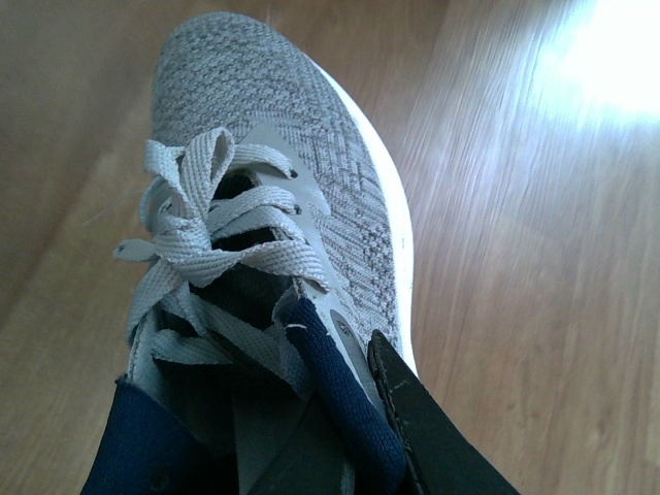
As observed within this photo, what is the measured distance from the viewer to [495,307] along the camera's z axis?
14.52 inches

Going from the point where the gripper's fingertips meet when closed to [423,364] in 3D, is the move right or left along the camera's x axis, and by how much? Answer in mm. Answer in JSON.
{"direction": "right", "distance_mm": 69}

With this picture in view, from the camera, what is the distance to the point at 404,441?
6.4 centimetres

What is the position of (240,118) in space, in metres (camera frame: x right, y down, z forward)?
(-0.030, -0.044, 0.136)

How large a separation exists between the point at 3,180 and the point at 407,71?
13.23 inches

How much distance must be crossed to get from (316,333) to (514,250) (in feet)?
1.181

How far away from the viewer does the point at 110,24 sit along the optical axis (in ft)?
1.025

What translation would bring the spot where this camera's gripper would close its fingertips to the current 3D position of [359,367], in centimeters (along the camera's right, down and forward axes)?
(-0.2, 0.0, -2.2)

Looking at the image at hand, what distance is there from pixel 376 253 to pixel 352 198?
1.8 cm

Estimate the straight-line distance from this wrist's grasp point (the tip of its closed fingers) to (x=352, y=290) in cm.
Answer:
1.7

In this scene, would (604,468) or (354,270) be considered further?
(604,468)

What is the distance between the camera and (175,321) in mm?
96

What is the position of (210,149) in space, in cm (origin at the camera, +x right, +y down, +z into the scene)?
(-2.9, -2.5, 9.8)

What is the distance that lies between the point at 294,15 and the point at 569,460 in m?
0.463

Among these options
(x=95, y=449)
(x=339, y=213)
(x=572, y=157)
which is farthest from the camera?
(x=572, y=157)

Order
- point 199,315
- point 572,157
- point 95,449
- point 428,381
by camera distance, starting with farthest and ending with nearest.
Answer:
point 572,157, point 428,381, point 95,449, point 199,315

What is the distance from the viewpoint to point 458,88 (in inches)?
15.65

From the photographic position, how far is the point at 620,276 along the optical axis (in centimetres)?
42.0

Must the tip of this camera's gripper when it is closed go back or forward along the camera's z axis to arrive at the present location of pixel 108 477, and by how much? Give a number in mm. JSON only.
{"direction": "back", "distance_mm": 28}

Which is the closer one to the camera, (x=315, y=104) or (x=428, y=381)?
(x=315, y=104)

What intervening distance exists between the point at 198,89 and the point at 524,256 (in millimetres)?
342

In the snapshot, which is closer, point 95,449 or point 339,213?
point 339,213

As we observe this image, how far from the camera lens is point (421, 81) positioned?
38.7cm

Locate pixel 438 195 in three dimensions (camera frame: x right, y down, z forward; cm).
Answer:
(9.8, -5.2, 37.2)

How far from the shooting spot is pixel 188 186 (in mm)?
92

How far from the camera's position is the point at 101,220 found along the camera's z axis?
286 millimetres

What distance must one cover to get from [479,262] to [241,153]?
30.9 centimetres
